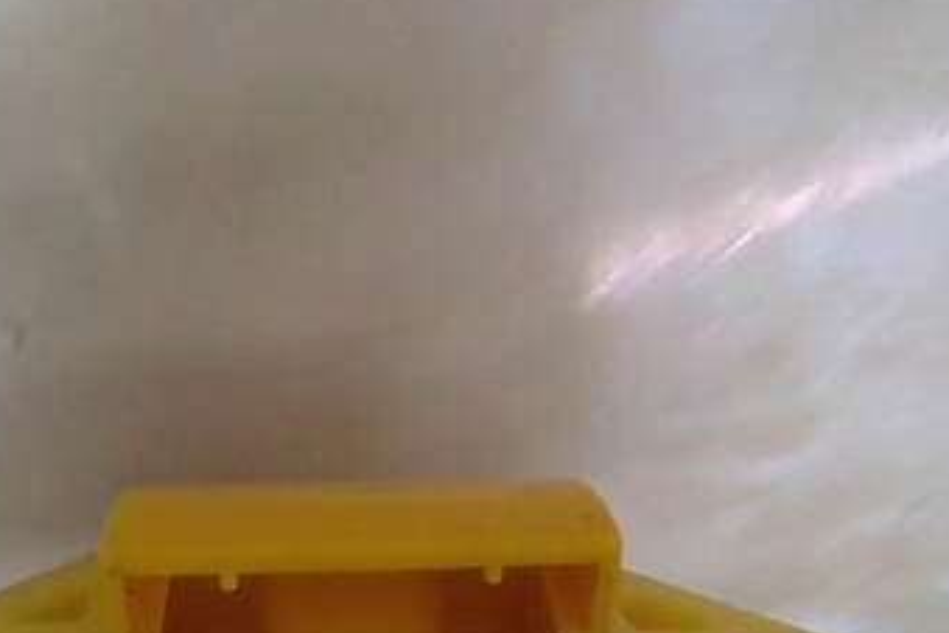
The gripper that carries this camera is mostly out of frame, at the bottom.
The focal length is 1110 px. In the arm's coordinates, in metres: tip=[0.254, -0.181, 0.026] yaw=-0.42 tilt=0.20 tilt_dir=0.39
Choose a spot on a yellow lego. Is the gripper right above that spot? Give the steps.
Yellow lego: pixel (362, 583)
Where the gripper would land: (357, 615)
Error right in the picture ≈ -0.001 m
Error up in the picture ≈ 0.009 m
Picture right, in the arm's axes = (cos(yaw), sin(yaw)) = (cos(-0.42), sin(-0.42)) = (0.913, -0.408)
Picture up, in the arm's axes = (-sin(yaw), cos(yaw)) = (0.408, 0.913)
Move = error right × picture right + error up × picture up = -0.001 × (0.913, -0.408) + 0.009 × (0.408, 0.913) = (0.003, 0.009) m
New position = tip + move = (0.254, -0.181) + (0.003, 0.009) = (0.257, -0.172) m
Distance to move = √(0.003² + 0.009²) = 0.009 m
Lined up (within 0.02 m)? 0.009 < 0.02, so yes
